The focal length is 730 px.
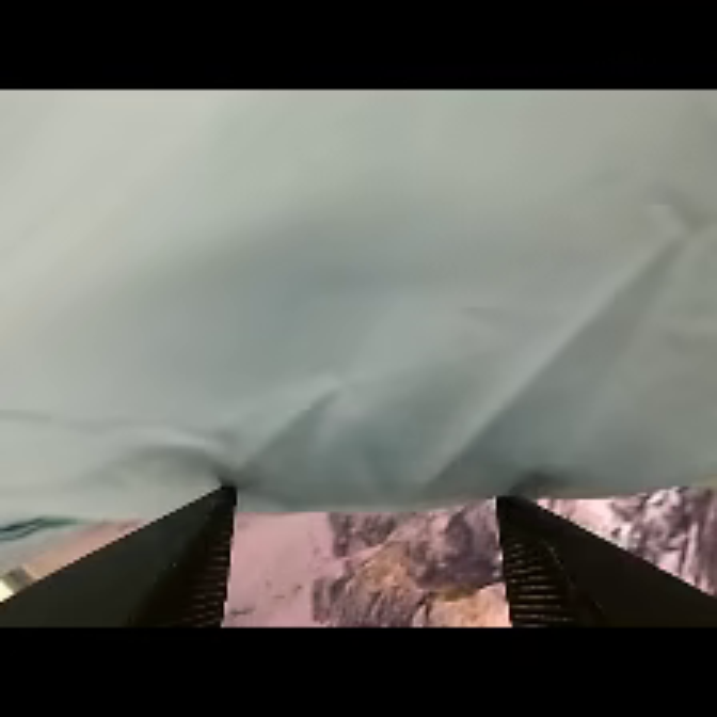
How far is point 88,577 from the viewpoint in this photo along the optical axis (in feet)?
0.39

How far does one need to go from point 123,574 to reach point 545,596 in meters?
0.08

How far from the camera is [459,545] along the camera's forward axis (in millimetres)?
280

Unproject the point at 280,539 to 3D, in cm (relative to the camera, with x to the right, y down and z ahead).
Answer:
(-1.7, 6.8, 35.4)

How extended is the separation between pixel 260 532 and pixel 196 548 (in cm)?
21.9

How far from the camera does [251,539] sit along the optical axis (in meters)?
0.37

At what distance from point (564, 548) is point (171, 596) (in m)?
0.07

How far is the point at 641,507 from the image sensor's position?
0.764ft

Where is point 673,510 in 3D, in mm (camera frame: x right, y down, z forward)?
(110, 34, 226)

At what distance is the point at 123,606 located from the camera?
0.12 m

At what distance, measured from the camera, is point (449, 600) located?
28.8 centimetres

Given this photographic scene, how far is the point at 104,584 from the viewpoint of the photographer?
0.12 m

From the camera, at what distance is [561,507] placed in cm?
25.0

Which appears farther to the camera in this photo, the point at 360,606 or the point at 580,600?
the point at 360,606

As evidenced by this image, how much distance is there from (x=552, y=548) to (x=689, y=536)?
0.11 m

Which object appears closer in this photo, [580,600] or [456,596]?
[580,600]

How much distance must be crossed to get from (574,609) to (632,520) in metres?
0.12

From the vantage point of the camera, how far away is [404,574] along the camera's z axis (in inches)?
11.89

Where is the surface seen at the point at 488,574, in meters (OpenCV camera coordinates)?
(0.064, 0.066, 0.273)
